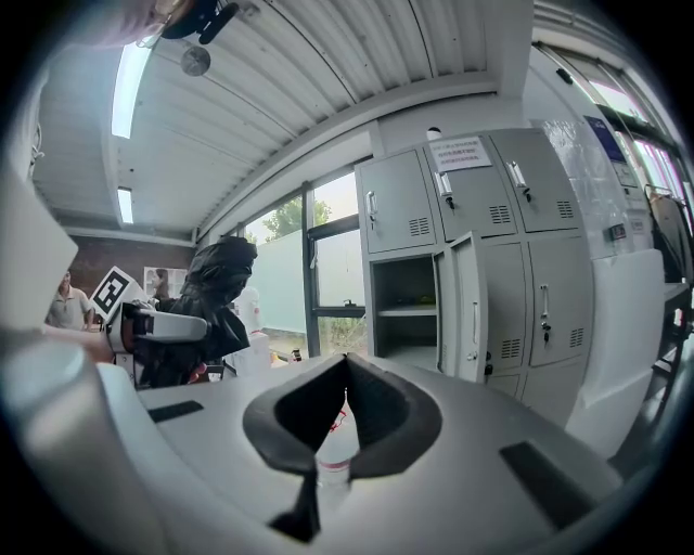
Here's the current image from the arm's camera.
farther from viewpoint the umbrella located at (211,286) vs the spot at pixel (445,191)	the spot at pixel (445,191)
farthest of the spot at pixel (419,272) and the spot at pixel (238,221)	the spot at pixel (238,221)
excess range of the spot at pixel (231,214) relative to the spot at pixel (264,141)	82.5 cm
the spot at pixel (431,143) depth (from camera)	50.9 cm
the spot at pixel (437,133) camera distance	52.1 cm
Euclidean the spot at pixel (437,133)–the umbrella located at (211,286)	90.8 cm
distance the spot at pixel (445,191) to the spot at pixel (264,141)	194.7 cm
